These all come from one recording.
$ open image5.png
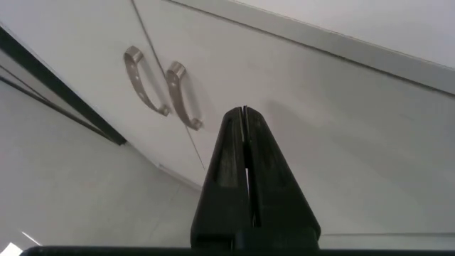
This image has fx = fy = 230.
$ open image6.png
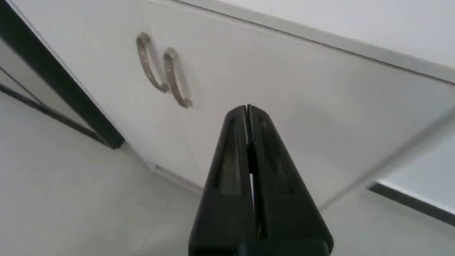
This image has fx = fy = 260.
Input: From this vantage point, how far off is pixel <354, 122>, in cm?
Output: Approx. 31.0 centimeters
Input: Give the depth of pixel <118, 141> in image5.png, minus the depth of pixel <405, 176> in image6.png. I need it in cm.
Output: 17.6 centimeters
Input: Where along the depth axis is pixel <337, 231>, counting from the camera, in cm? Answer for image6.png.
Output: Approx. 88.0 centimeters
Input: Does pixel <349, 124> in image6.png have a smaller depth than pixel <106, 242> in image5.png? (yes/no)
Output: Yes
